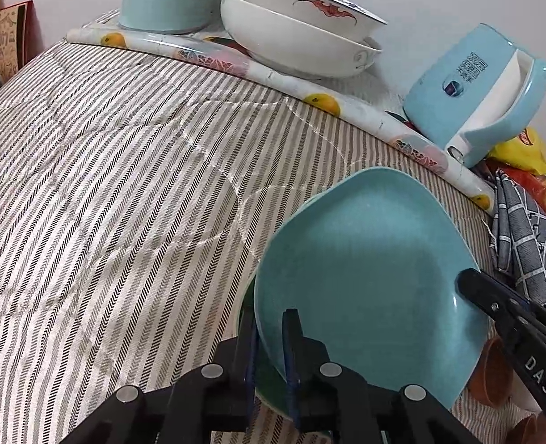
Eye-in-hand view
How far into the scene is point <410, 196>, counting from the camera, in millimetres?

Roughly 156 mm.

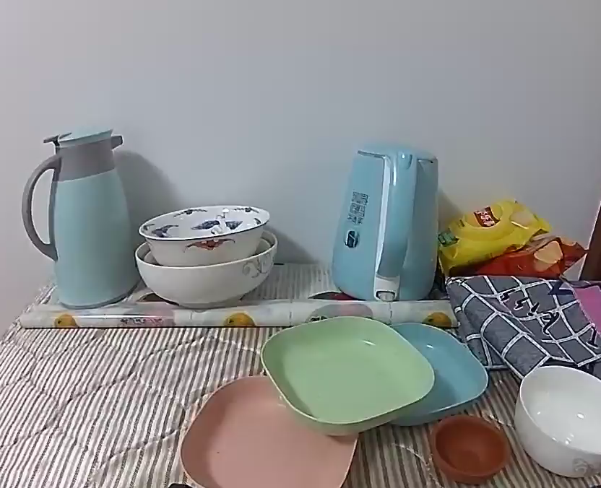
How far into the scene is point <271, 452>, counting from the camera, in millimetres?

Roughly 353 mm.

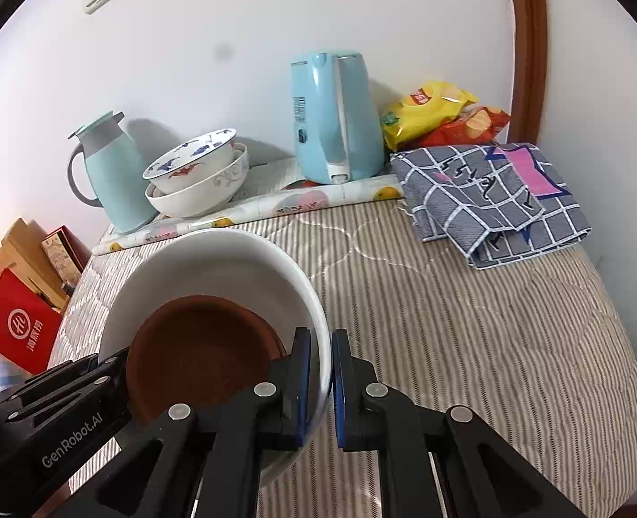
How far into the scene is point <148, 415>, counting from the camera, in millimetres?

Roughly 86 mm.

